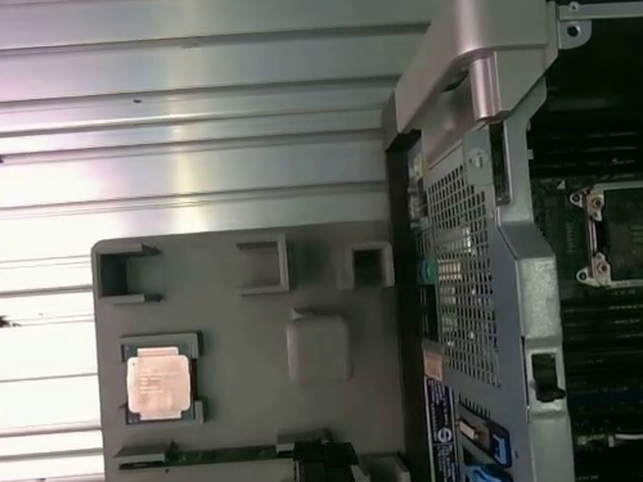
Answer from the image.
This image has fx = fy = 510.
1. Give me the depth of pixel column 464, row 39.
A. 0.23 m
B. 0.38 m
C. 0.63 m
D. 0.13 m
A
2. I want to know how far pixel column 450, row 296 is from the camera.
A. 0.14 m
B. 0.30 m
B
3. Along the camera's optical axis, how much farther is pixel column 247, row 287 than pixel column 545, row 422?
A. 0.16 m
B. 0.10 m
A
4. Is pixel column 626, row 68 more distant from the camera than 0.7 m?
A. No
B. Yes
A
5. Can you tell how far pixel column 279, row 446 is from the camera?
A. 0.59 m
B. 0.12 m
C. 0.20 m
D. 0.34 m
D
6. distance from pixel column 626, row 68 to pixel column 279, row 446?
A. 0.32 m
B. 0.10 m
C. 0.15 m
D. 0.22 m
A
